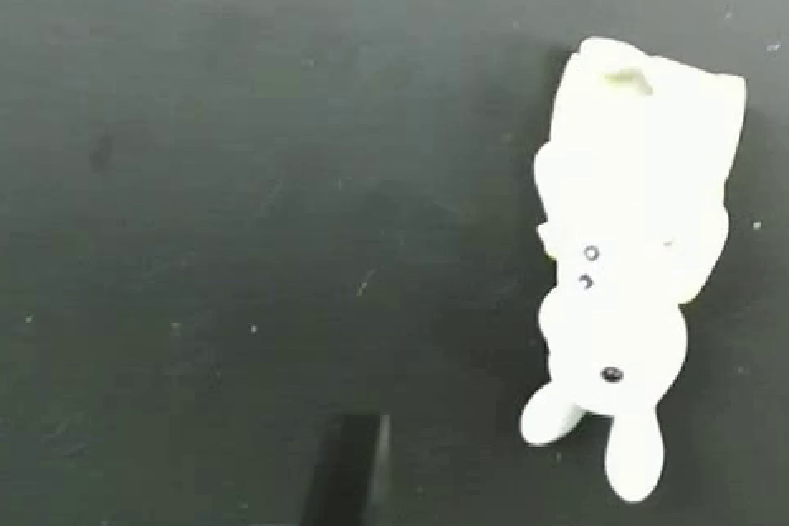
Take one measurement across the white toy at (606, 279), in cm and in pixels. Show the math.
Real size ≈ 9.2 cm
Edges: (562, 436), (670, 60)
Size in pixels = √((670 - 562)² + (436 - 60)²) = 391 px
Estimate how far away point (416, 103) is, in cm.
27.2
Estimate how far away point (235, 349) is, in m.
0.294
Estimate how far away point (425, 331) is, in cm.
29.1
